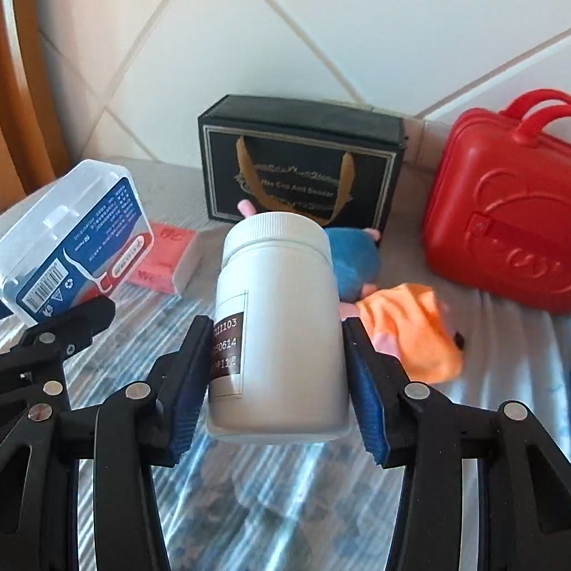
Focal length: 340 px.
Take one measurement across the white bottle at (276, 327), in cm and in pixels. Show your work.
Physical span ~ 4.0 cm
Opposite edges: (215, 327), (340, 327)
Span in pixels = 340 - 215 = 125 px
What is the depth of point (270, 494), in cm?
25.4
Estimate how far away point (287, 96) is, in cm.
51.7
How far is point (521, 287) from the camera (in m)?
0.376
